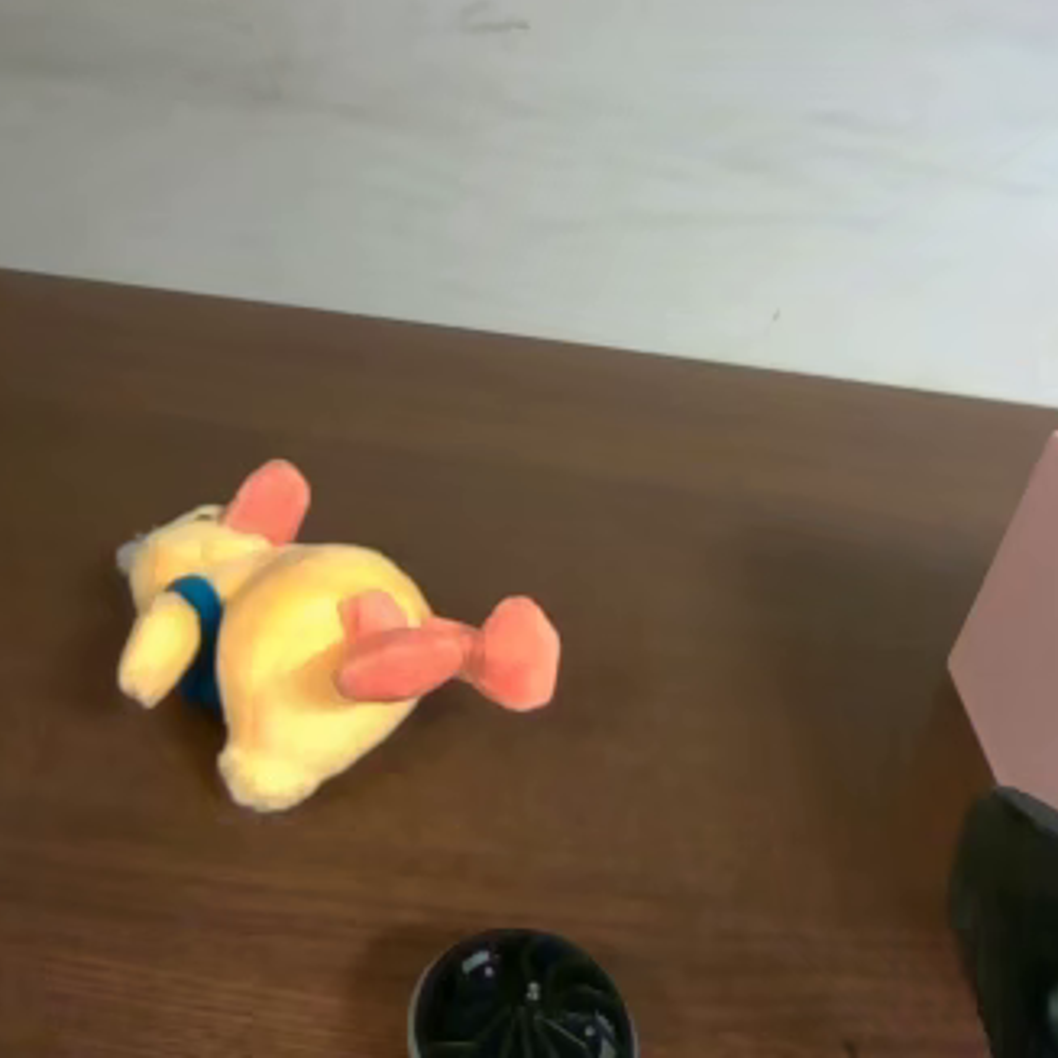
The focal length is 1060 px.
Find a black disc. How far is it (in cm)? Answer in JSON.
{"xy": [512, 998], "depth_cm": 24.1}
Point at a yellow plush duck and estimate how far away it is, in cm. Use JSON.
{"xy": [289, 632], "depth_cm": 29.9}
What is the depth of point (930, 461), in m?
0.545
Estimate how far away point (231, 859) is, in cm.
29.5
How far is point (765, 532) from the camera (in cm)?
47.0
